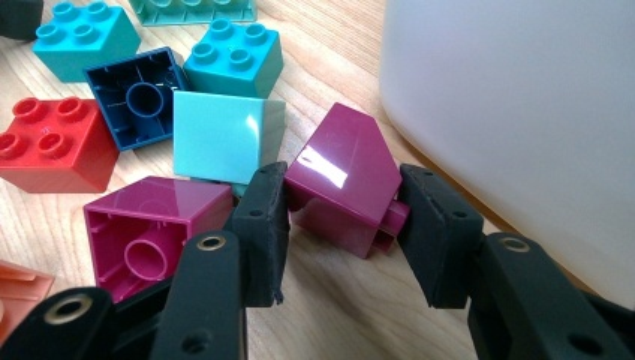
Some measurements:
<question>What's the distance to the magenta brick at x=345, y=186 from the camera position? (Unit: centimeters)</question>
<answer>8.3</answer>
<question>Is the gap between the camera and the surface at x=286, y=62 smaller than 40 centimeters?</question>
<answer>yes</answer>
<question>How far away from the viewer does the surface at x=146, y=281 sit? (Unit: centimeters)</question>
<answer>10.4</answer>
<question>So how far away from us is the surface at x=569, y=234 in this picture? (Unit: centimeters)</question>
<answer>8.4</answer>
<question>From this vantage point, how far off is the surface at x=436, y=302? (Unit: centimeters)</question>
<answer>7.6</answer>
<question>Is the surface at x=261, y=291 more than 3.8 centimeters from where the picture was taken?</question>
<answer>yes</answer>
